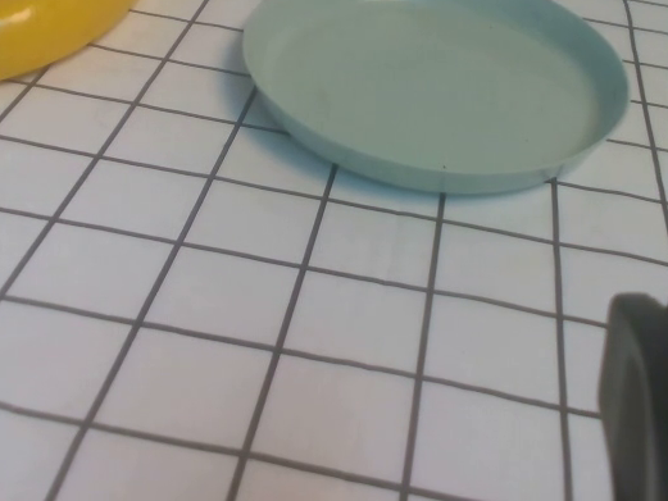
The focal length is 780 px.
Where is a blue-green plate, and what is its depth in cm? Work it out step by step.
Position in the image: (434, 72)
Edge pixels: (243, 47), (626, 111)
Span in the image = √((626 − 243)² + (111 − 47)²) = 388 px
Real span ≈ 18.8 cm
Distance = focal length × real span / span in the image = 780 × 18.8 / 388 = 37.8 cm
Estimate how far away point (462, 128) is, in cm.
37.8
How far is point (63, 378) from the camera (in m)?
0.26
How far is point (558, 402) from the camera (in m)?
0.27
